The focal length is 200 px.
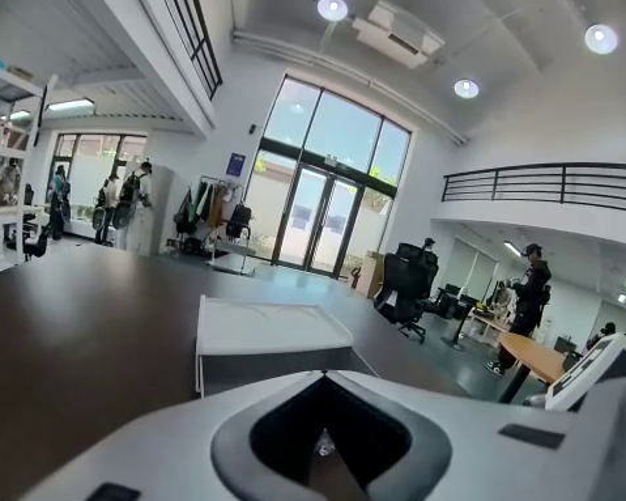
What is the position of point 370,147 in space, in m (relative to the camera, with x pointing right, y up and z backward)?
(1.421, 2.655, -4.674)

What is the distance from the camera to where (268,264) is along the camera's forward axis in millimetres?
4543

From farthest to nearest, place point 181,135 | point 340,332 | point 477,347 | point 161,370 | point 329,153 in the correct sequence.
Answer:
point 329,153
point 181,135
point 477,347
point 340,332
point 161,370

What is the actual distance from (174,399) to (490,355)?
4341 mm

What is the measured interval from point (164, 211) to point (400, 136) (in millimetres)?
5905

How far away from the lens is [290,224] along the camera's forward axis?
4.653 meters

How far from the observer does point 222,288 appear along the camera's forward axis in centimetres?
57.1

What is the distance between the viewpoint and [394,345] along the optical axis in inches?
19.64

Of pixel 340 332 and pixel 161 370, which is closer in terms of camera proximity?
pixel 161 370

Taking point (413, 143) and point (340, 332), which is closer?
point (340, 332)

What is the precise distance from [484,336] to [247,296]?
4.817m

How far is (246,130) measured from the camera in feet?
12.325

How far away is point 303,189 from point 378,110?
286.9 cm

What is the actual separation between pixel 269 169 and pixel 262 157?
1.035ft

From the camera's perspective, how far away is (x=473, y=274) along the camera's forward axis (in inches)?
226.97

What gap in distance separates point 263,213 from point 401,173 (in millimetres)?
3678

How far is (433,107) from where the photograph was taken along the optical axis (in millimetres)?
4209

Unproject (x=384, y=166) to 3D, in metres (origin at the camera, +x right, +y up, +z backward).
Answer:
(1.825, 2.201, -4.790)

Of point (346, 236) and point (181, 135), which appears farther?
point (346, 236)

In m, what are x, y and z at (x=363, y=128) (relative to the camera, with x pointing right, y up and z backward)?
(1.244, 3.110, -4.575)

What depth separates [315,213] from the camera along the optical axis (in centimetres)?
473.2

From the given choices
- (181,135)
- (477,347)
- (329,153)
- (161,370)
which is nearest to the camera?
(161,370)

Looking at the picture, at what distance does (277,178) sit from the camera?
4394 mm
